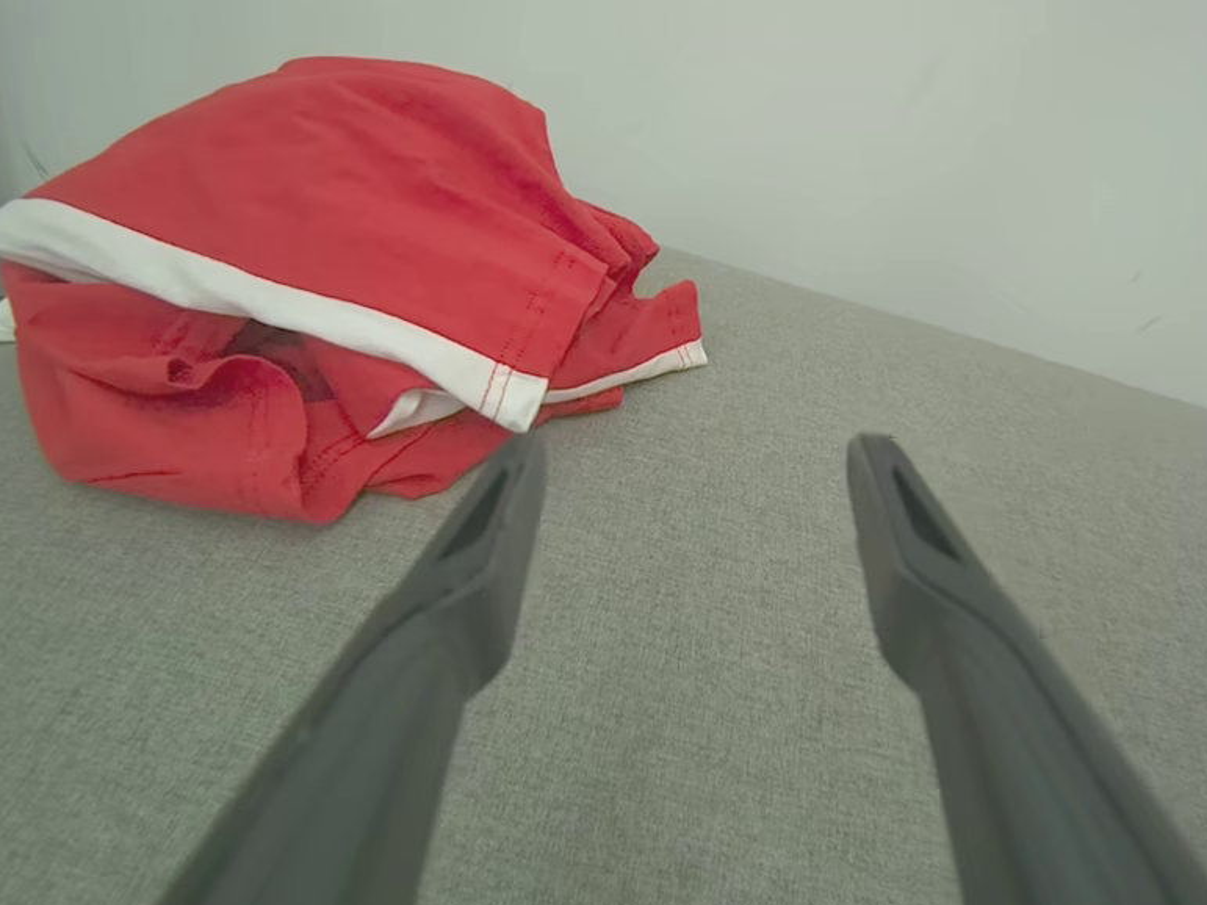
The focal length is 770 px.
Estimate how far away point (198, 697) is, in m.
0.191
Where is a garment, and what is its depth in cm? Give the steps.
Position in the image: (317, 277)
Edges: (34, 422), (561, 185)
Size in the image = sqrt((561 - 34)**2 + (422 - 185)**2) = 578 px
Real size ~ 19.3 cm
Depth = focal length * real size / size in the image = 770 * 19.3 / 578 = 25.7 cm
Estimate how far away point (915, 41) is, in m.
0.560
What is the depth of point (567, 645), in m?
0.221
